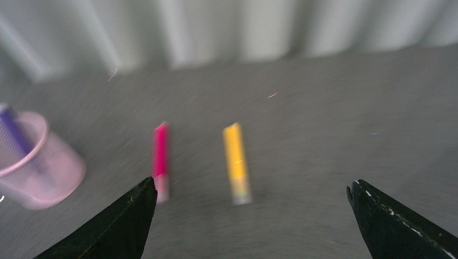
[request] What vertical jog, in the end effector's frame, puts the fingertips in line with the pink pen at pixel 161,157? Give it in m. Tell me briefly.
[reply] You'd move 0.135 m down.
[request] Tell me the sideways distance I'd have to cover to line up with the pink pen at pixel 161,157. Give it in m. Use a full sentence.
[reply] The left-right offset of the pink pen at pixel 161,157 with respect to the end effector is 0.102 m left.
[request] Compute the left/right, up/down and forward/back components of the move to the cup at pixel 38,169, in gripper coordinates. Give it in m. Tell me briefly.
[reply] It's 0.222 m left, 0.101 m down and 0.139 m forward.
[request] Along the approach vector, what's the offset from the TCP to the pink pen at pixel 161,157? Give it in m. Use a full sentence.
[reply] Measured along the approach axis, the fingertips are short of the pink pen at pixel 161,157 by 0.210 m.
